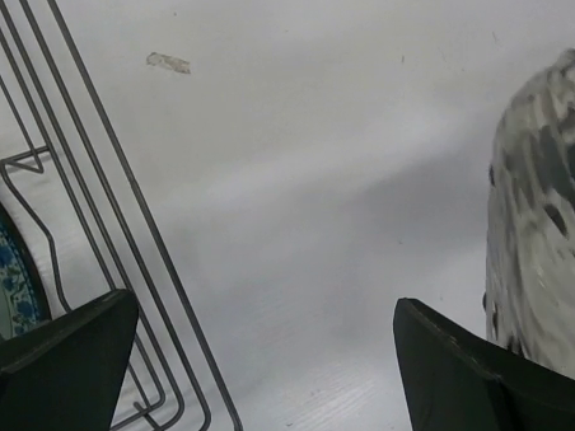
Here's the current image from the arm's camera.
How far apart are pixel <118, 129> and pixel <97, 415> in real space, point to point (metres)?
0.256 metres
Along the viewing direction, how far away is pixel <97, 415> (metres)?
0.119 metres
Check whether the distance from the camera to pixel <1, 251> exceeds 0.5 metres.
No
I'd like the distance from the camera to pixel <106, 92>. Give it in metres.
0.341 metres
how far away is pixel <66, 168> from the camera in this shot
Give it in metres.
0.324 metres
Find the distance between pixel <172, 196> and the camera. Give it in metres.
0.349 metres
